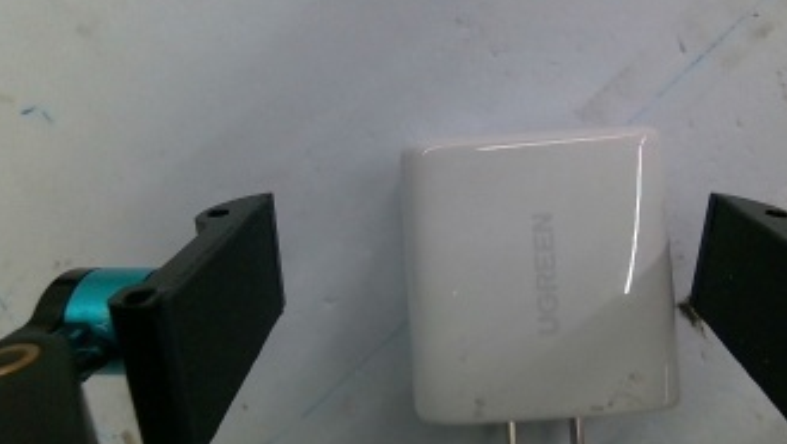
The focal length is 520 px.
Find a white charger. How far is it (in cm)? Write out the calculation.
Location: (540, 280)
Endpoints: (528, 137), (549, 418)
Apparent span = √((549 − 528)² + (418 − 137)²) = 282 px
True span ≈ 4.9 cm
Distance = focal length × true span ÷ apparent span = 520 × 4.9 ÷ 282 = 9.0 cm
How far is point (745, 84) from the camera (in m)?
0.116
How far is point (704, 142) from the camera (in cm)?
11.5
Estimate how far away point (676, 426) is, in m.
0.113
